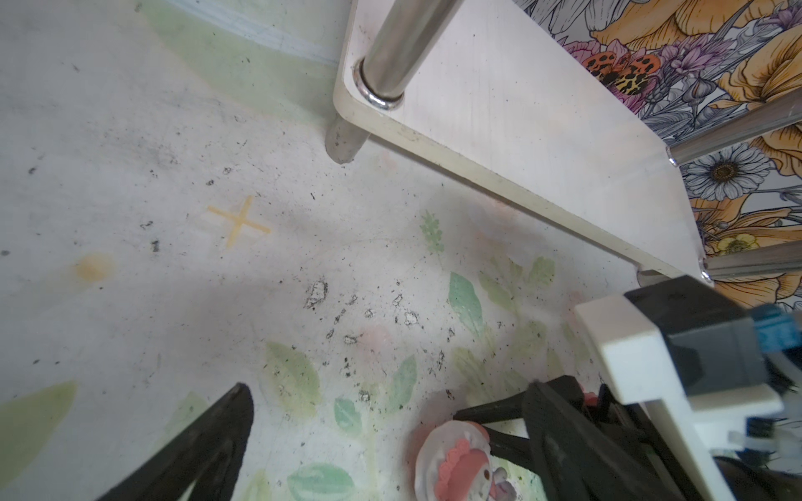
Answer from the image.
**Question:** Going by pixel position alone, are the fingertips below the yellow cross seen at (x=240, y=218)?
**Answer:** Yes

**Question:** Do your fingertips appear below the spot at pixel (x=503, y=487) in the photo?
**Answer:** No

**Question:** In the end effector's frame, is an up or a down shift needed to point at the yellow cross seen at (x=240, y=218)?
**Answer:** Up

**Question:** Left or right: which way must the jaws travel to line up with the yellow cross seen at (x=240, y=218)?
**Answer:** Left

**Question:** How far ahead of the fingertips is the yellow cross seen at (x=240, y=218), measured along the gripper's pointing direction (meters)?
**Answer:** 0.091 m

